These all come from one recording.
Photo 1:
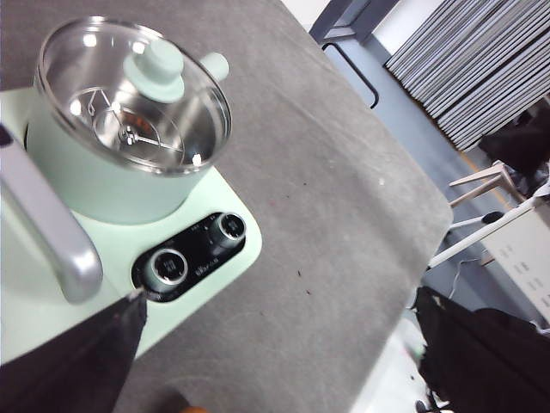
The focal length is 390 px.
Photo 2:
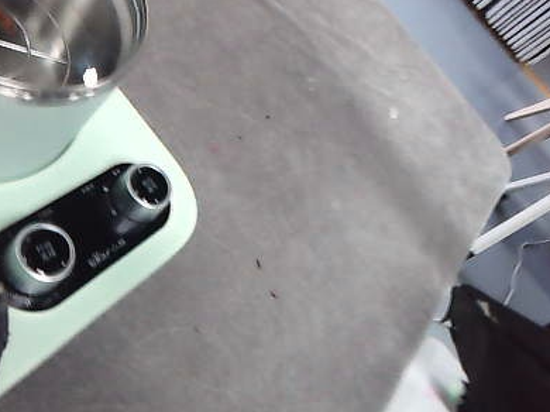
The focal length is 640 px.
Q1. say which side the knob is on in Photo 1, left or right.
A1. left

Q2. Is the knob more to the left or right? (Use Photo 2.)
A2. left

